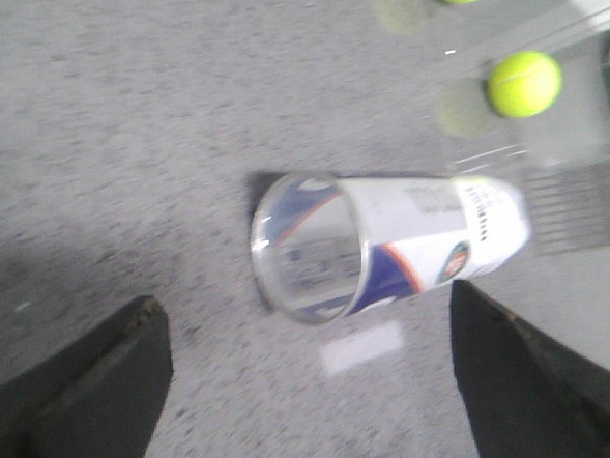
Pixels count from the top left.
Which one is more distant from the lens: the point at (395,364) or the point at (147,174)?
the point at (395,364)
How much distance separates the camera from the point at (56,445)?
roughly 6.9 centimetres
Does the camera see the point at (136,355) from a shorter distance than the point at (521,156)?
yep
